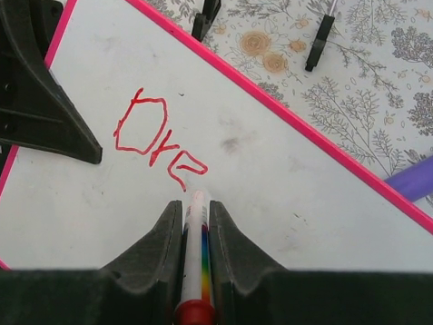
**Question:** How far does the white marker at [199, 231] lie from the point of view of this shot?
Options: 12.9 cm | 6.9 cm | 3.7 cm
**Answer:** 12.9 cm

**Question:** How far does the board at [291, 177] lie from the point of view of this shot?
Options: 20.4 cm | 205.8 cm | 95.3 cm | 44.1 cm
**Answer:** 20.4 cm

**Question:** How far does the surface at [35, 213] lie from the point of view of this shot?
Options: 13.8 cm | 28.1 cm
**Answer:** 28.1 cm

